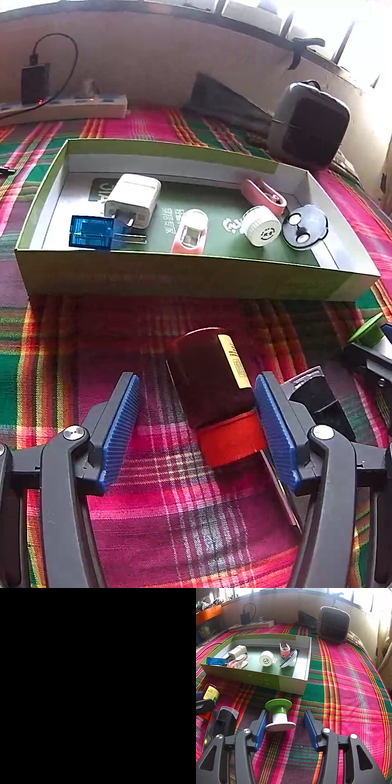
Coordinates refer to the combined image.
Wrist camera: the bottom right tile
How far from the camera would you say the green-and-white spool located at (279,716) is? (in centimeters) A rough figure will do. 10 cm.
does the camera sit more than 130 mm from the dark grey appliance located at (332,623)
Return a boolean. True
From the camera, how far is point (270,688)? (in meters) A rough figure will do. 0.15 m.
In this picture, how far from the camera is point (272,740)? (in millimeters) 103 mm.
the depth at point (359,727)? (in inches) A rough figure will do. 5 in.
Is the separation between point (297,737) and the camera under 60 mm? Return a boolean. False
